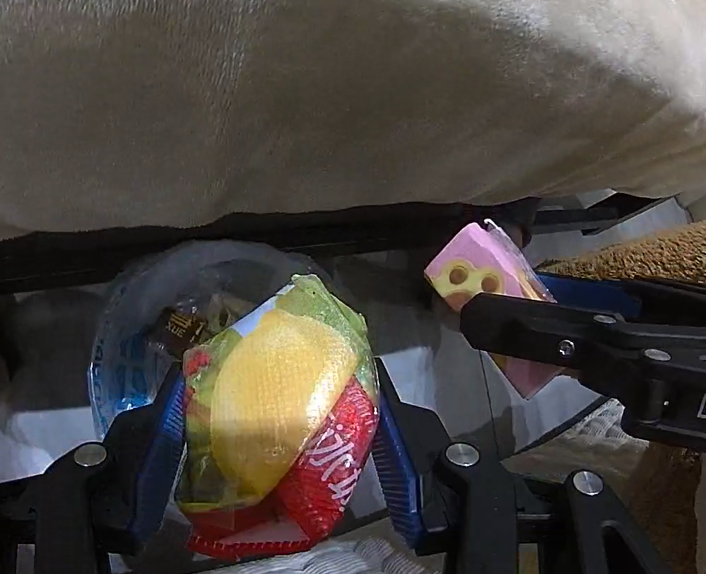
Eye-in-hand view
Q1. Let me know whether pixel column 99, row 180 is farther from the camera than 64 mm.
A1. yes

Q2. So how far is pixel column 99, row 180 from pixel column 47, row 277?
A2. approx. 320 mm

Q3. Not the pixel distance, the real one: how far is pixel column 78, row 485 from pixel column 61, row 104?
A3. approx. 100 mm

